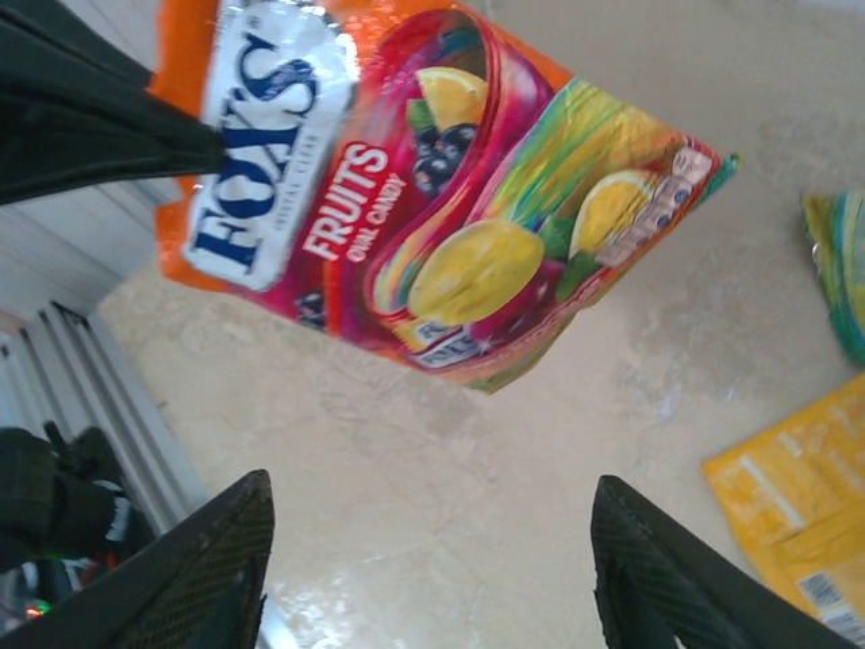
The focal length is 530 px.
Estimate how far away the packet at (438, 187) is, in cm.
14.7
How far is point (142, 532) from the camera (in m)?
0.461
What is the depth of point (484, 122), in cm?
13.6
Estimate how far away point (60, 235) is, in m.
0.621
